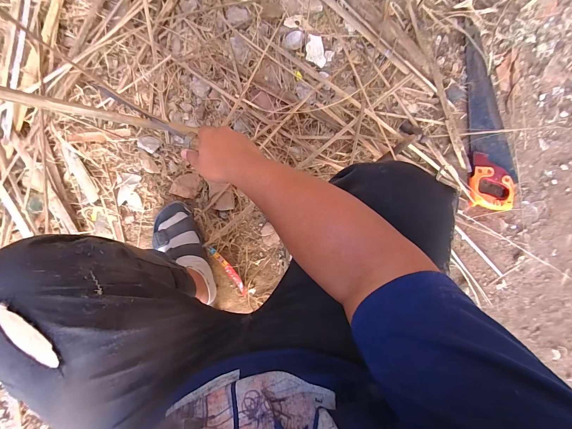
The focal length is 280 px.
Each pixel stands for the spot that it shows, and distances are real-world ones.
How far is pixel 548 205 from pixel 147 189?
42.67 inches

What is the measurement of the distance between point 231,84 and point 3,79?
0.49 meters

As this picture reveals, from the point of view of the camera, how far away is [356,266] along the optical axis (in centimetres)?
25.7

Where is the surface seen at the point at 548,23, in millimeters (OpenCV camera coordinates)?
(783, -570, 836)

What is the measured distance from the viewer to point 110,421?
0.31 meters

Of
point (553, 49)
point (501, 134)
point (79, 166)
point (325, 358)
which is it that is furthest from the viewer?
point (553, 49)

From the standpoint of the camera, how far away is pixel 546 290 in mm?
765

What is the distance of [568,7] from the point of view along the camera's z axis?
0.85 m

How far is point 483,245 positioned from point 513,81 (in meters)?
0.47

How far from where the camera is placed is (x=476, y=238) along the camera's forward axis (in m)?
0.76

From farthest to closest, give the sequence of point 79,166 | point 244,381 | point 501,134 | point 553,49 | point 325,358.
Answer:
1. point 553,49
2. point 501,134
3. point 79,166
4. point 325,358
5. point 244,381

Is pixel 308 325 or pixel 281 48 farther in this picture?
pixel 281 48

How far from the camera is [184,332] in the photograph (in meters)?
0.36

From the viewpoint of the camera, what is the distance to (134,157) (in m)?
0.69

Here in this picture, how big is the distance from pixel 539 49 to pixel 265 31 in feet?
2.65

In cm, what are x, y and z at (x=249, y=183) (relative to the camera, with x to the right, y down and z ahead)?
(-4.6, -3.9, 35.1)

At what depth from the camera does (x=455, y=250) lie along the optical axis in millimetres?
773

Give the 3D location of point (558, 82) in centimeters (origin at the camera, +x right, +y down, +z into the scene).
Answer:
(79.5, -38.4, 81.6)

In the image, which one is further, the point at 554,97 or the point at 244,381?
the point at 554,97

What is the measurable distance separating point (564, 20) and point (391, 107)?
25.32 inches

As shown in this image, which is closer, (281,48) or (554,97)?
(281,48)

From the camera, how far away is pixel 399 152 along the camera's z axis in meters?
0.72

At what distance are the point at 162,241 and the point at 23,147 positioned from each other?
1.182 ft
